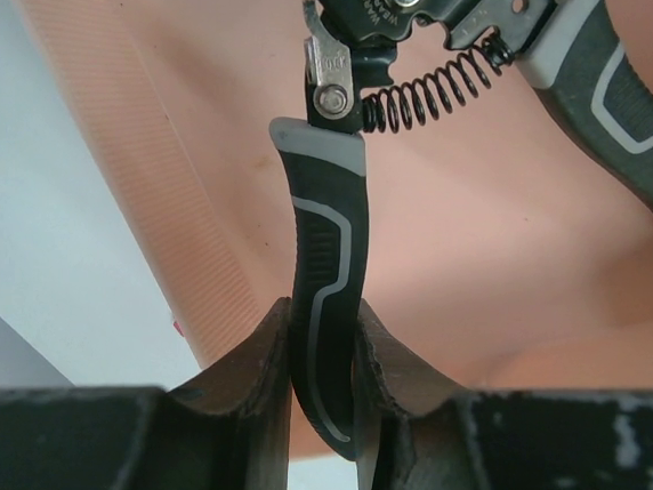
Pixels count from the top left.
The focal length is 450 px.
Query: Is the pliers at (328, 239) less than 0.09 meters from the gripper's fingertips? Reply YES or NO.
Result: YES
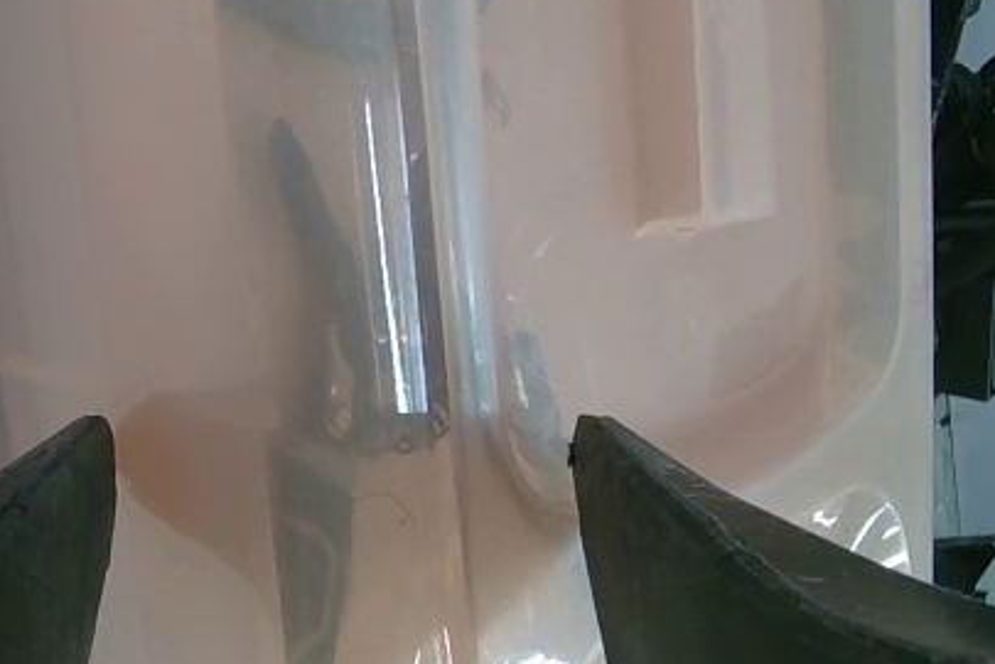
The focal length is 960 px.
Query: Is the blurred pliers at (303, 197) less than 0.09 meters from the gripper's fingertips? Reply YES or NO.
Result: YES
